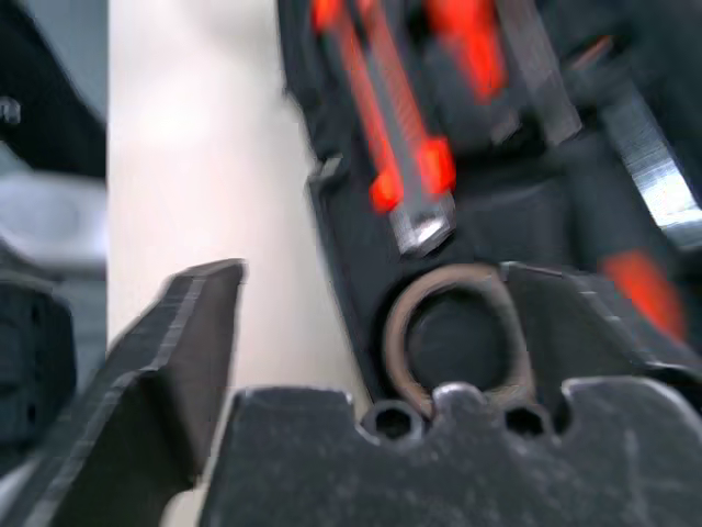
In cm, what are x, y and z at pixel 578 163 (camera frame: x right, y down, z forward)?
(8.3, -3.5, 15.6)

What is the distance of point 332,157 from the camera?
17.1cm

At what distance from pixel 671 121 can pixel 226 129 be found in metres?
0.18

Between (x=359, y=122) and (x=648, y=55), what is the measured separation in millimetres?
113

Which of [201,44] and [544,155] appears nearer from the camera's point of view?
[544,155]

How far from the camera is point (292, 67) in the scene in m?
0.18

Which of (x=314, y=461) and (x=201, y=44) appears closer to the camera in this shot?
(x=314, y=461)

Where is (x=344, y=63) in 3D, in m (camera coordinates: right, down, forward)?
(-0.002, -0.084, 0.186)

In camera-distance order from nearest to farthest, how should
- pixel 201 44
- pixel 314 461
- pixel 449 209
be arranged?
pixel 314 461 < pixel 449 209 < pixel 201 44

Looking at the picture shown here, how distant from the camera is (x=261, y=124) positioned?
209 mm

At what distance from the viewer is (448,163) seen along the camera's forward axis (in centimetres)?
16.3

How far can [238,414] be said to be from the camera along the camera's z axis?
5.4 cm

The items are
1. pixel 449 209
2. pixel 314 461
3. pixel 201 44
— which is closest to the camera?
pixel 314 461

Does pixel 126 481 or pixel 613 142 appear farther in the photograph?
pixel 613 142

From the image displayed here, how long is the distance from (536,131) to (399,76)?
0.06m

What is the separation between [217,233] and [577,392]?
0.17 metres

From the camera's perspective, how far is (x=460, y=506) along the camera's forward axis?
0.04m

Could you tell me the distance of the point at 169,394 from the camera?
2.49 inches

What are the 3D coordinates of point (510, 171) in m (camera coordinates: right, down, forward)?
(0.062, -0.034, 0.167)

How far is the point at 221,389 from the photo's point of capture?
0.08m

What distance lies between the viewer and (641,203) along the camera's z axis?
0.508 ft

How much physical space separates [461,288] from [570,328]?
0.08 meters

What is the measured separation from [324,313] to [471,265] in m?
0.06
